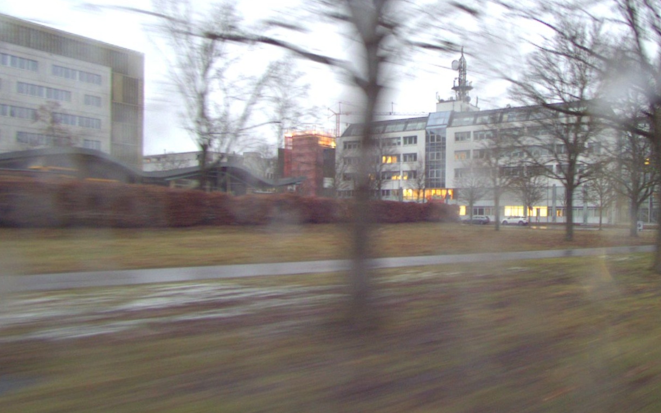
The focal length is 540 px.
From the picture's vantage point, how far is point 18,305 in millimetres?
7844

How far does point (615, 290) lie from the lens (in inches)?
380

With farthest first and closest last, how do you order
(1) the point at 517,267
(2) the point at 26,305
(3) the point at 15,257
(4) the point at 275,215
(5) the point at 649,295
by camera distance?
(4) the point at 275,215
(3) the point at 15,257
(1) the point at 517,267
(5) the point at 649,295
(2) the point at 26,305

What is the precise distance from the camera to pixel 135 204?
2685 centimetres

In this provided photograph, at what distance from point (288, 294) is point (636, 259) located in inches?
505

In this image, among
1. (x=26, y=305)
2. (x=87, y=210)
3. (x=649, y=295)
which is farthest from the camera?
(x=87, y=210)

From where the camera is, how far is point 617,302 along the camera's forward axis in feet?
27.3

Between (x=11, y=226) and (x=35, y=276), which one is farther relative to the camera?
(x=11, y=226)

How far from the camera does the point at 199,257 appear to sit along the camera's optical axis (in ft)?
49.0

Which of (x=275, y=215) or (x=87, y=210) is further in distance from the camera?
(x=275, y=215)

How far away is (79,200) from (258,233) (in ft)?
26.7

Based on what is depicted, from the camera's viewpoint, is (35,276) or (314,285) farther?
(35,276)

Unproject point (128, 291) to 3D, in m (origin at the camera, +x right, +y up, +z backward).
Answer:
(-3.27, -1.33, -9.06)

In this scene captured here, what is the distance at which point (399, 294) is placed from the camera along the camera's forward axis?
9.09 meters

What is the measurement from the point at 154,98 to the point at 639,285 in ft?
31.9

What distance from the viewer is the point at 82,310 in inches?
300

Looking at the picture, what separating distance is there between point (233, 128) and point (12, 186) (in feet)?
57.3

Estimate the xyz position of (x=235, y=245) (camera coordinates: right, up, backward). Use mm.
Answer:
(-3513, -1410, -20502)

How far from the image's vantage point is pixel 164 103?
979 centimetres

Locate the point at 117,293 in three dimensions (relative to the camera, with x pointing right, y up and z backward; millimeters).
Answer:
(-3343, -1324, -8824)

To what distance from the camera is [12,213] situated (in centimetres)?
2282

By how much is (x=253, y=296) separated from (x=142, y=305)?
5.35 ft

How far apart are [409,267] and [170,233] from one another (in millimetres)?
16729
